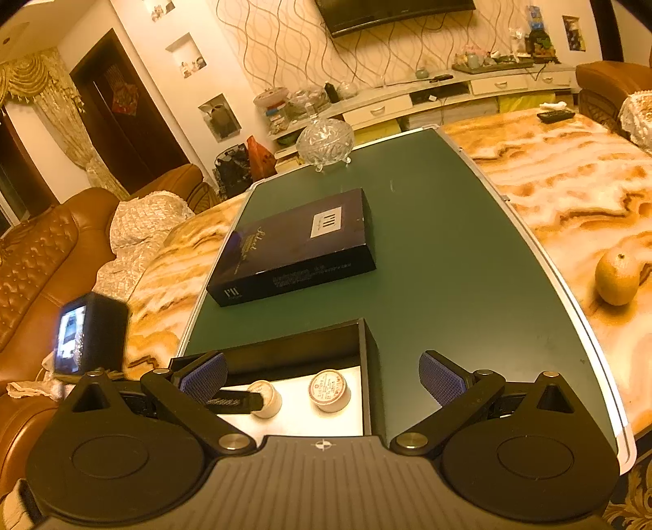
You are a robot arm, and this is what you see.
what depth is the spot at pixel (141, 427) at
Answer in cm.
~5.3 cm.
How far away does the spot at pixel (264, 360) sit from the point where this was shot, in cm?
~34.0 cm.
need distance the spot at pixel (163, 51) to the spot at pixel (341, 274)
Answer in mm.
~2394 mm.
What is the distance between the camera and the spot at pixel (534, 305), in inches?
~10.9 in.
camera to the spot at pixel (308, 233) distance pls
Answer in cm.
~45.9 cm.
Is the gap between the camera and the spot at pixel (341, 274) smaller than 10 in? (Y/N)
N.
